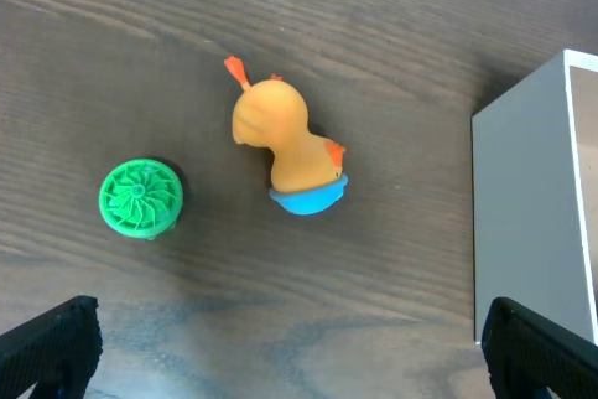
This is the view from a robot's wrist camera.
If the green round toy at (141, 196) is tapped gently on its left side as the camera sees it, so it shifts a bit, are the orange duck toy at (271, 112) and the green round toy at (141, 196) further apart or closer together afterwards? Closer together
To pan the camera from the orange duck toy at (271, 112) toward the green round toy at (141, 196), which way should it turn, left or right? Left
